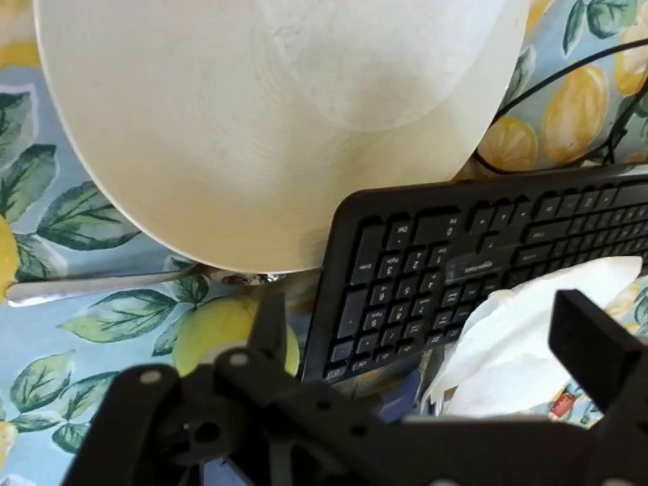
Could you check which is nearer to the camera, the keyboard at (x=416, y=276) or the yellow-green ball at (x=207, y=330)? Closer: the yellow-green ball
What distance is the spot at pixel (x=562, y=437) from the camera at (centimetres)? It's about 9.0 centimetres away.
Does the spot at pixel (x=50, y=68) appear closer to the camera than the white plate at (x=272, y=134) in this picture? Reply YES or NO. YES
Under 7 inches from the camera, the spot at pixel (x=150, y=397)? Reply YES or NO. YES
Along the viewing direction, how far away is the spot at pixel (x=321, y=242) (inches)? I'd say 10.5 inches.
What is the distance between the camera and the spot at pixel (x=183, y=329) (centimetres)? The camera is 25.0 centimetres from the spot at pixel (x=183, y=329).
